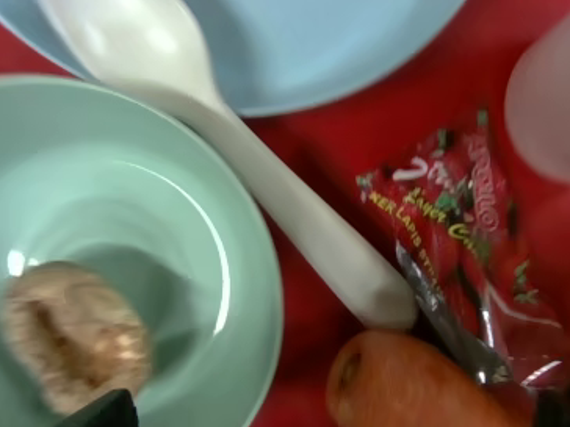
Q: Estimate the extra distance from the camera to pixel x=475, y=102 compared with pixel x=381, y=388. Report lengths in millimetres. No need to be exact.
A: 36 millimetres
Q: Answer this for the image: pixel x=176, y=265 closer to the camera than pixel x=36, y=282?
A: no
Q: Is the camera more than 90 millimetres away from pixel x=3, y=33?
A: yes
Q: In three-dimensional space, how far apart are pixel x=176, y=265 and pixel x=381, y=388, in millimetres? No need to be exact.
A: 82 millimetres
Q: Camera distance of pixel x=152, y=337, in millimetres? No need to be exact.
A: 182 millimetres
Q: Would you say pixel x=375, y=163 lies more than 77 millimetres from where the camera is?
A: yes
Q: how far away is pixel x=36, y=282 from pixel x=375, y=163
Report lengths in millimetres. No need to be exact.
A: 116 millimetres
